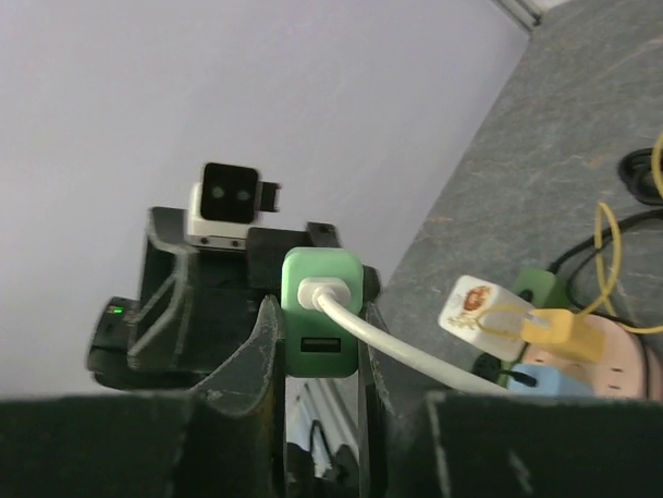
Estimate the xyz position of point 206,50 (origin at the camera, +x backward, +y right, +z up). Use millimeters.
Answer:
(-633, -186, 295)

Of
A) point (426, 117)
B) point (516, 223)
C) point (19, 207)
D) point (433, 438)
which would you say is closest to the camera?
point (433, 438)

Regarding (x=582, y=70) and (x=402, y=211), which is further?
(x=402, y=211)

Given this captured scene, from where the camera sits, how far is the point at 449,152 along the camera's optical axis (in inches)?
30.38

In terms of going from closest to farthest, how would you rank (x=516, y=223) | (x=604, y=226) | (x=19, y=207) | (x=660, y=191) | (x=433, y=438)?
1. (x=433, y=438)
2. (x=660, y=191)
3. (x=604, y=226)
4. (x=516, y=223)
5. (x=19, y=207)

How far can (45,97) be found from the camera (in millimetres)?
597

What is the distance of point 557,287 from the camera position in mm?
392

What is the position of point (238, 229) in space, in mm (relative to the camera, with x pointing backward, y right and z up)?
(-297, -64, 14)

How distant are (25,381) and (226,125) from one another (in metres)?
0.524

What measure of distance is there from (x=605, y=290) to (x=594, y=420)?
0.406 m

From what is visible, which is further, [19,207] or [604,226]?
[19,207]

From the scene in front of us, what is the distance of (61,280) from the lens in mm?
660

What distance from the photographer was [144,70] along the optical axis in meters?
0.619

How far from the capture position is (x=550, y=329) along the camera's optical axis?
0.321 m

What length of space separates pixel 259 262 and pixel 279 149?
0.455 m

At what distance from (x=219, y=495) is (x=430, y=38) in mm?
796

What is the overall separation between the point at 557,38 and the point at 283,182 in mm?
466

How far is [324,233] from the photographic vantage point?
0.297m

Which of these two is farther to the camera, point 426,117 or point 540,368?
point 426,117

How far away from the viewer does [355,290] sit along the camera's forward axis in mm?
133

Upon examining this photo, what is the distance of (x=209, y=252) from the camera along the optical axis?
282 mm

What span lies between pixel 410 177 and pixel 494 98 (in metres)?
0.211

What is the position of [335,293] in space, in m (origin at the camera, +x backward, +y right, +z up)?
(-0.128, 0.001, -0.013)
